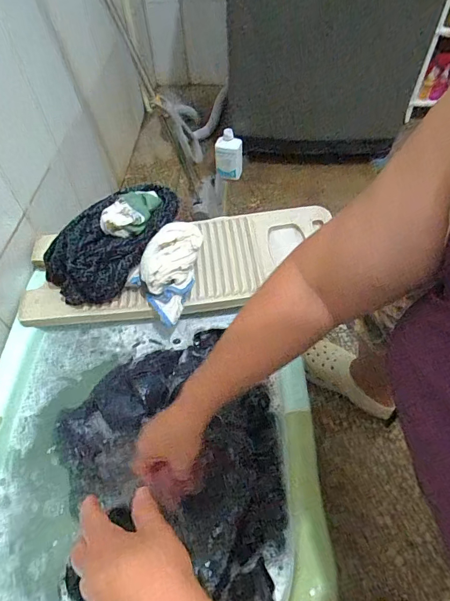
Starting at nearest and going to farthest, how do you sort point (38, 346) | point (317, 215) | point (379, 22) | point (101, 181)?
point (38, 346) < point (317, 215) < point (379, 22) < point (101, 181)

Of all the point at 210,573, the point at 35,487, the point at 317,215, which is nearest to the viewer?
the point at 210,573

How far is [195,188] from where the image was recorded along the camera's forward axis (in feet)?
3.29

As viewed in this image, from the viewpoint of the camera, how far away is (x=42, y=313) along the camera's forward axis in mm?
661

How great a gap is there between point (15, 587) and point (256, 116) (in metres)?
1.23

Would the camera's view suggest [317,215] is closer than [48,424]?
No

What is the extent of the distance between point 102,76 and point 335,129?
79.9 centimetres

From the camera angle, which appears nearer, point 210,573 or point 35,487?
point 210,573

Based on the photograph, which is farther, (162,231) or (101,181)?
(101,181)

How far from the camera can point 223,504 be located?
1.790ft

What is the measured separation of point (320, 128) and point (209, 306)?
2.876 ft

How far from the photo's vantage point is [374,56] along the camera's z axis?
1.16 meters

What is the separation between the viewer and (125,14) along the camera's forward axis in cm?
143.8

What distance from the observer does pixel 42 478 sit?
564 millimetres

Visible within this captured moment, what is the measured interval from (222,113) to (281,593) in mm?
1459

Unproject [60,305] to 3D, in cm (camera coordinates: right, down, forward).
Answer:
(-28.9, 0.9, 67.2)

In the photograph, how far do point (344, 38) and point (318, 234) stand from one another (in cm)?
101.7

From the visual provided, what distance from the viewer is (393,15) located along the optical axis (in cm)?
111.7

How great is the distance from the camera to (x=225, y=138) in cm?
121.4

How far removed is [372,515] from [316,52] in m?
1.18

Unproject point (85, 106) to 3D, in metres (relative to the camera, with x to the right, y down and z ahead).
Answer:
(-0.454, -0.631, 1.249)

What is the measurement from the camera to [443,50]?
1.36m

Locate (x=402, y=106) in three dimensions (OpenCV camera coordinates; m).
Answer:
(0.583, -0.638, 1.259)
